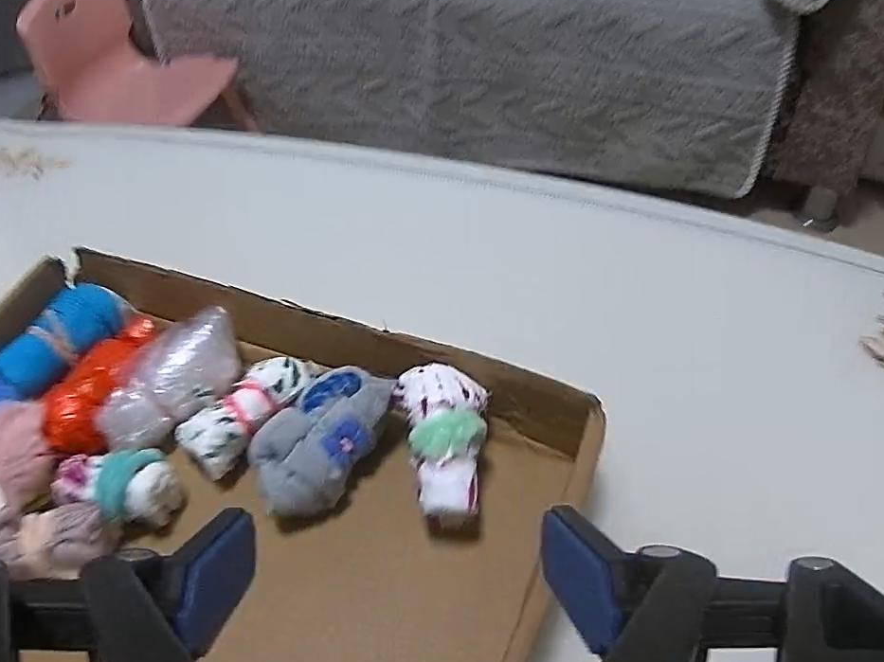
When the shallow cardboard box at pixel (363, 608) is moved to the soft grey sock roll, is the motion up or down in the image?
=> up
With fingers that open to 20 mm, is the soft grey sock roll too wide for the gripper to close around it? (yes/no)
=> yes
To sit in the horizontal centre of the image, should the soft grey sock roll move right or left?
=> right
